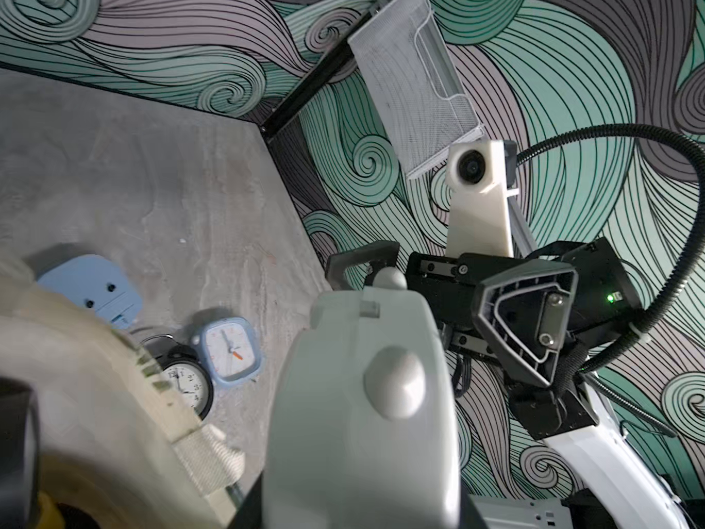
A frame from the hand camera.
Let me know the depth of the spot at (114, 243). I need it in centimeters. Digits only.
47

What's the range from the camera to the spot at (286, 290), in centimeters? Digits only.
69

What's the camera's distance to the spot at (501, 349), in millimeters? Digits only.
171

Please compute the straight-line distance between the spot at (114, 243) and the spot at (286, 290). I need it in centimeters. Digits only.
30

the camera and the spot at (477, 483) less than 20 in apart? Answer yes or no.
No

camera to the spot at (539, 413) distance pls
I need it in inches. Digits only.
12

